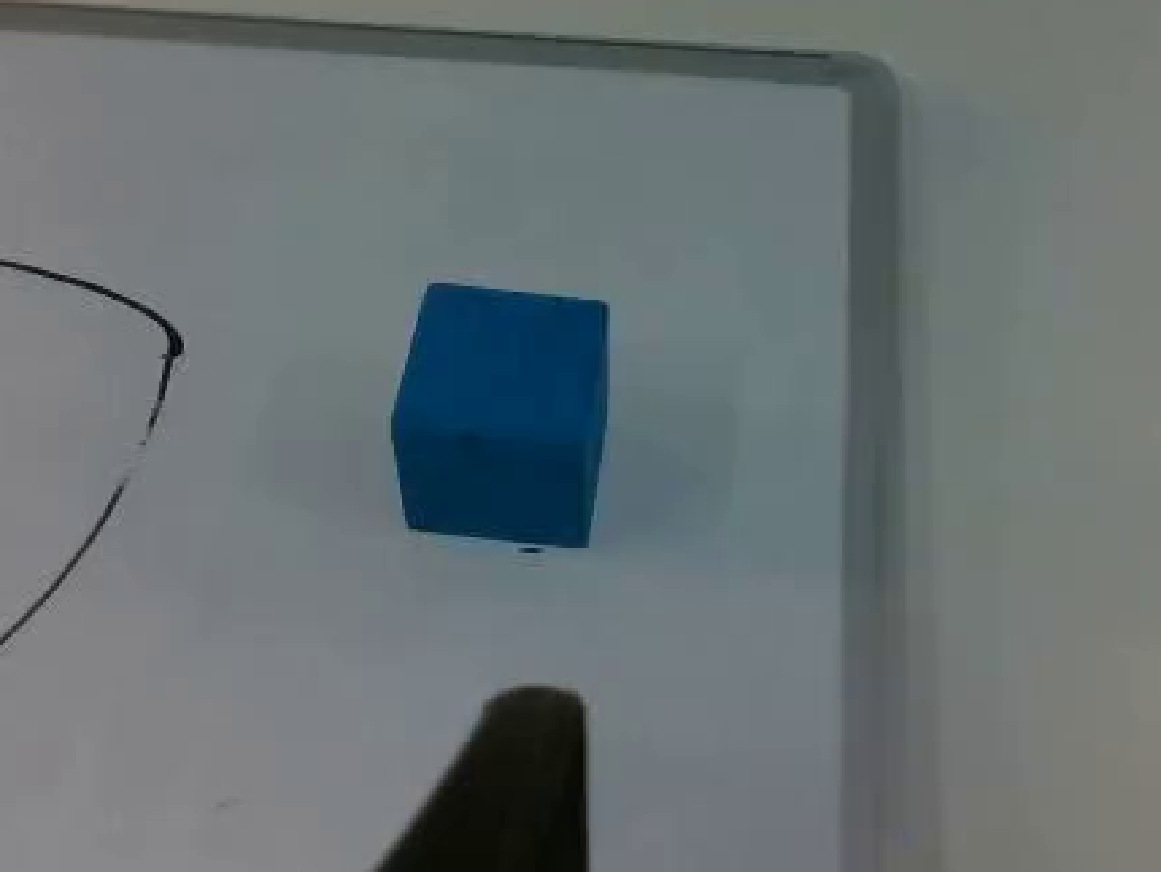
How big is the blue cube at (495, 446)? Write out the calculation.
True span ≈ 6.5 cm
Endpoints: (486, 534), (513, 293)
Apparent span = sqrt((513 - 486)^2 + (534 - 293)^2) = 243 px
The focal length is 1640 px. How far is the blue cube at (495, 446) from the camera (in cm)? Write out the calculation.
Distance = focal length * true span / apparent span = 1640 * 6.5 / 243 = 43.9 cm
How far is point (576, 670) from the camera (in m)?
0.422
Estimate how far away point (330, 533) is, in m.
0.449
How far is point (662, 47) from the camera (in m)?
0.585
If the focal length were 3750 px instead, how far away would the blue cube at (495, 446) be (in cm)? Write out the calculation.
Distance = focal length * true span / apparent span = 3750 * 6.5 / 243 = 100.3 cm
